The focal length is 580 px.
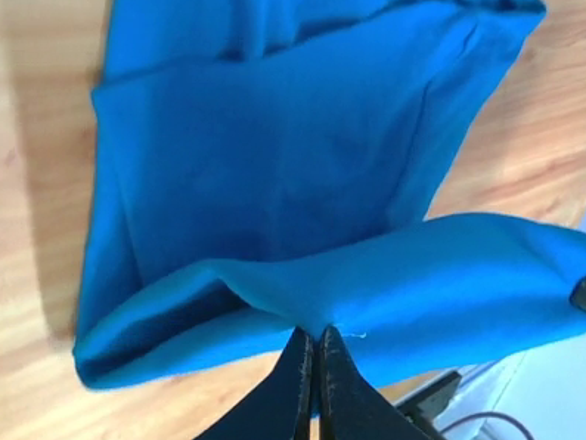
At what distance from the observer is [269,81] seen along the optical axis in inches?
9.39

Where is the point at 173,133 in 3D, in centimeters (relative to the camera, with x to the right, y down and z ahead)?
(-4.6, -3.3, 22.7)

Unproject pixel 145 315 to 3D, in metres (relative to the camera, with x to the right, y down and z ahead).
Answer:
(-0.058, 0.038, 0.229)

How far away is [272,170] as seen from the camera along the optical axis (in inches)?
10.43

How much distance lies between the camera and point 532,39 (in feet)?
1.188

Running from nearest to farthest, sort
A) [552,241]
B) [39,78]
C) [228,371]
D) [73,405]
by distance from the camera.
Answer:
[39,78], [552,241], [73,405], [228,371]

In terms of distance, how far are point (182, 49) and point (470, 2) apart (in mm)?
156

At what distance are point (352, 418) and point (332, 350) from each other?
3.6cm

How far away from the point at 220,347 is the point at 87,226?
0.074 meters

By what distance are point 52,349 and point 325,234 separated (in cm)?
14.2

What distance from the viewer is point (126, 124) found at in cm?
21.2

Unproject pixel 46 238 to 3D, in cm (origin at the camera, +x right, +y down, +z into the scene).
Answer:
(-9.5, 0.7, 22.5)

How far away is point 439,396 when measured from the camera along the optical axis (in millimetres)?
644

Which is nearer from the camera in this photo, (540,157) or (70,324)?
(70,324)

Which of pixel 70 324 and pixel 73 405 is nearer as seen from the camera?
pixel 70 324

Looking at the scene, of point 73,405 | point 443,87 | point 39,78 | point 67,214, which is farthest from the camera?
point 443,87

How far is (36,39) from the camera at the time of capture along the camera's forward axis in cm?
18.4

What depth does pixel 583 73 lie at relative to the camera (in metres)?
0.434

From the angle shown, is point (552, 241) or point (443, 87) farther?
point (443, 87)

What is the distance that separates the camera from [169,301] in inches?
8.78

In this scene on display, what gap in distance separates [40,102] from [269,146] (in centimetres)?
9.6

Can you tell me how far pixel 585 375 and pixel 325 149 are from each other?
0.667 meters

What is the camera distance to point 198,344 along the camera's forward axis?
217 millimetres
